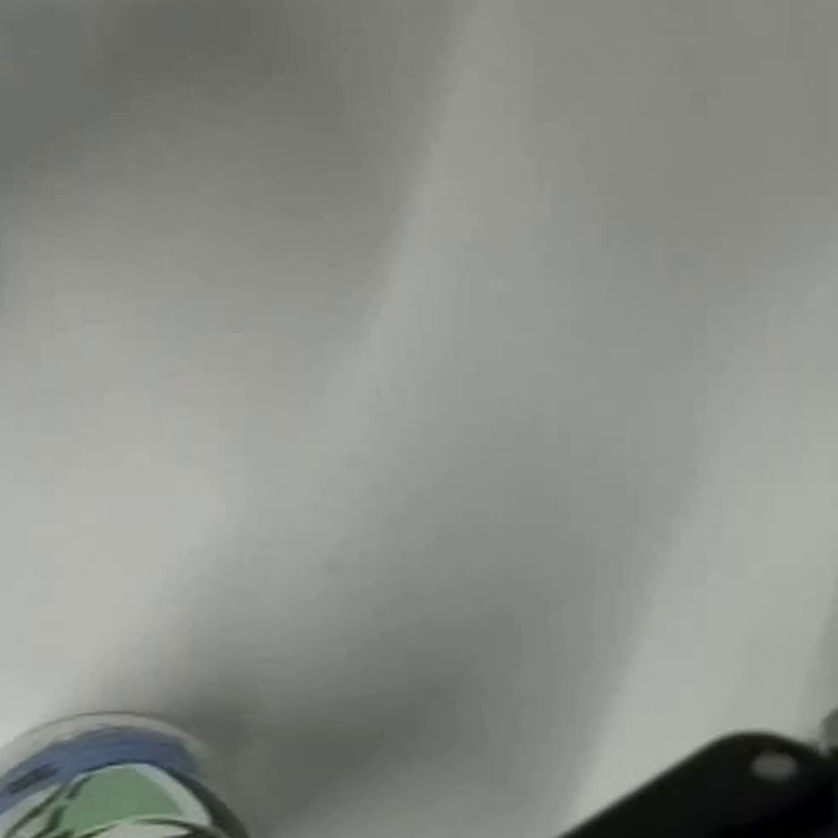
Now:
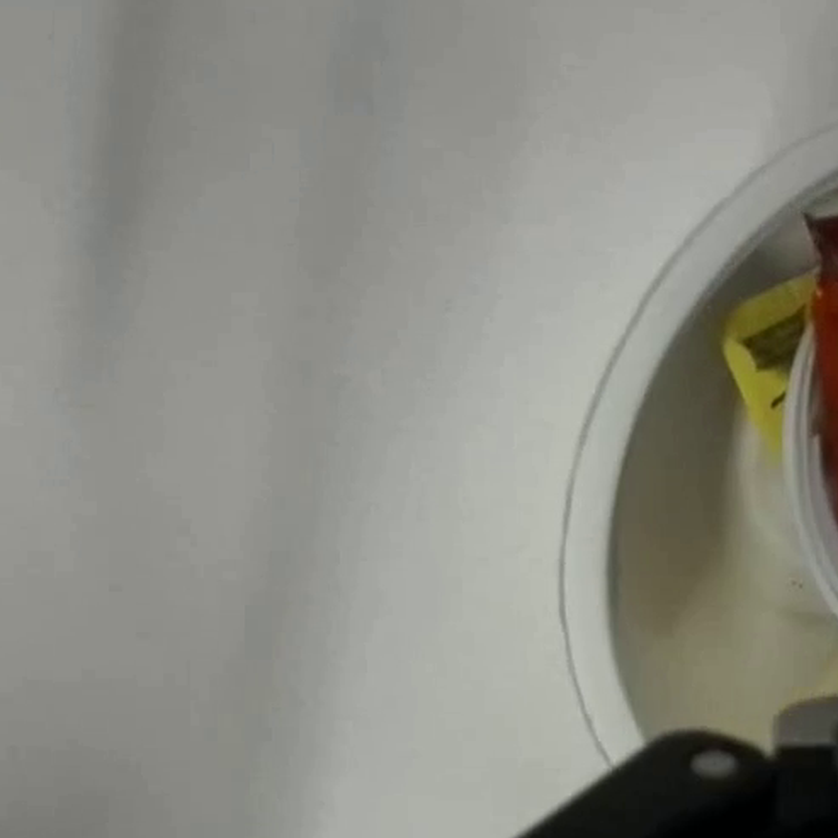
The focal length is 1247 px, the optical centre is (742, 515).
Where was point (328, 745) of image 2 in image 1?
[652, 604]
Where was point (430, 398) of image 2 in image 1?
[761, 372]
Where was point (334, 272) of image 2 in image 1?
[724, 283]
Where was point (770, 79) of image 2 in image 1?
out of view
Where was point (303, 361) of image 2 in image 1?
[695, 339]
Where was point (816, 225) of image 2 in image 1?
out of view
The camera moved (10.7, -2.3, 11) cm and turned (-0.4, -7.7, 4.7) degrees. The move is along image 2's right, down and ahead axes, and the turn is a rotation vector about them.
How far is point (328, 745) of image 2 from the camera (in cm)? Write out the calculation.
Same point in image 1: (652, 604)
Lens distortion: small
Without the rotation = (652, 604) rotated by (0.4, 7.7, -4.7) degrees = (827, 595)
Disparity in x = 827 - 328 = 499 px
Pixels from centre = 827 - 742 = 85 px
Depth = (focal length · move right - pixels from centre · move ahead) / disparity = (1247 · 10.7 - 85 · 11) / 499 = (13342.9 - 935) / 499 = 12407.9 / 499 = 24.9 cm
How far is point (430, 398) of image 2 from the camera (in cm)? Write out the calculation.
Same point in image 1: (761, 372)
Lens distortion: small
Without the rotation = (761, 372) rotated by (0.4, 7.7, -4.7) degrees = (918, 354)
Disparity in x = 918 - 430 = 488 px
Pixels from centre = 918 - 742 = 176 px
Depth = (focal length · move right - pixels from centre · move ahead) / disparity = (1247 · 10.7 - 176 · 11) / 488 = (13342.9 - 1936) / 488 = 11406.9 / 488 = 23.4 cm
